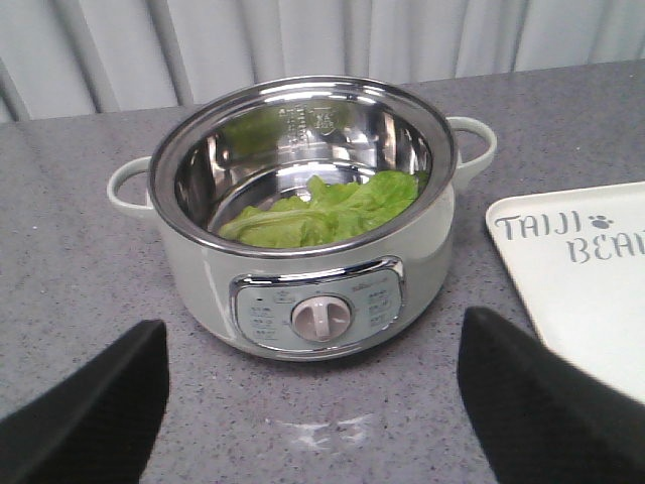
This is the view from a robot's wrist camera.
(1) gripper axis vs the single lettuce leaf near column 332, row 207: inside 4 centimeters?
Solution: No
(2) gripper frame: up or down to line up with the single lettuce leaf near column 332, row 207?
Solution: Down
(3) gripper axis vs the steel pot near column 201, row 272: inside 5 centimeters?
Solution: No
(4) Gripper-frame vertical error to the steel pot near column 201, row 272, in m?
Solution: 0.085 meters down
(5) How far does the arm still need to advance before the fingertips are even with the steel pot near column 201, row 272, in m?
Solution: 0.203 meters
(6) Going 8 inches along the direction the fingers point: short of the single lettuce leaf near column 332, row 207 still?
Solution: Yes
